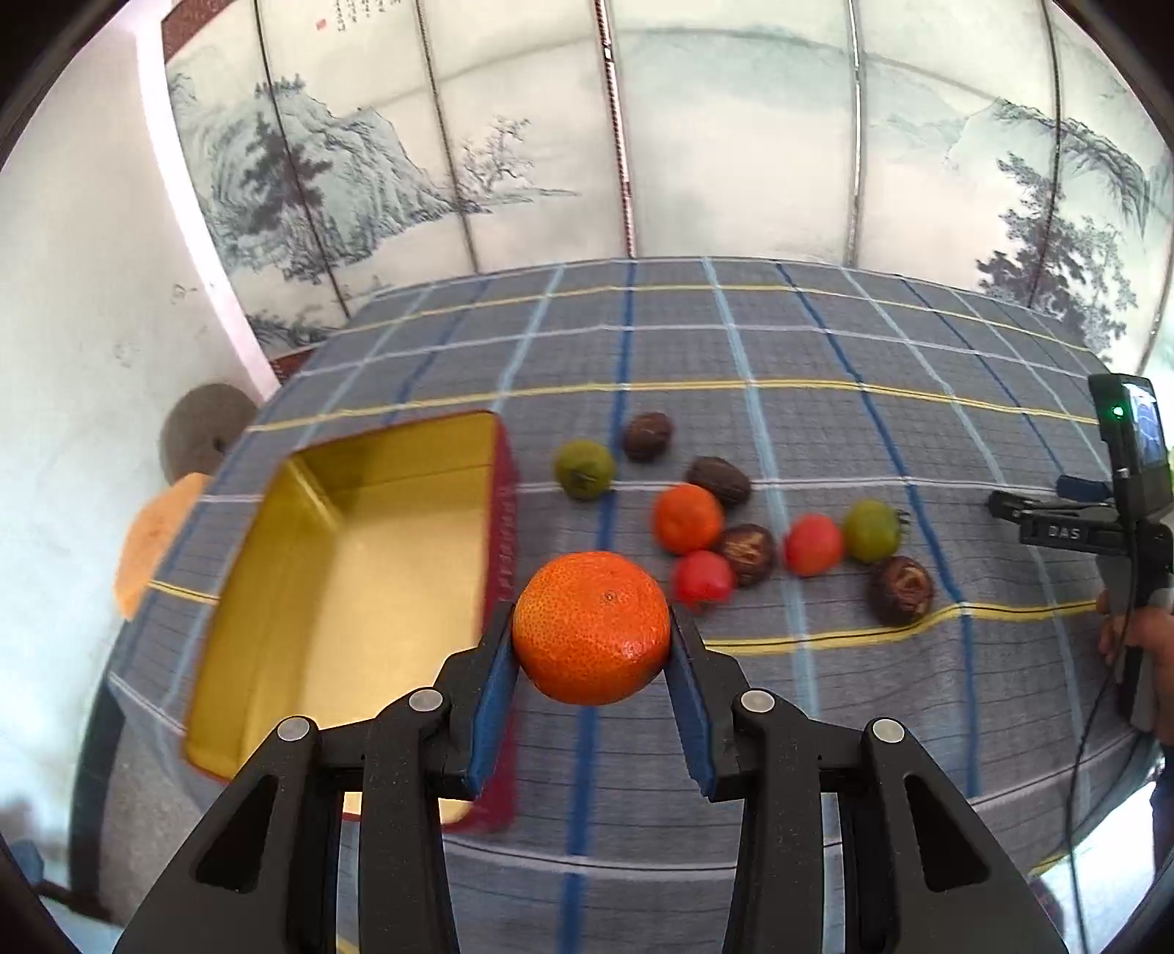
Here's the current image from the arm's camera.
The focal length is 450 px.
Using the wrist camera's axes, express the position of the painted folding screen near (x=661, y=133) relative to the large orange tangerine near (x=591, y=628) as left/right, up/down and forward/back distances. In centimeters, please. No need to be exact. Right: 14 centimeters, up: 74 centimeters, forward: 56 centimeters
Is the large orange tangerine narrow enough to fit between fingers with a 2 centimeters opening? No
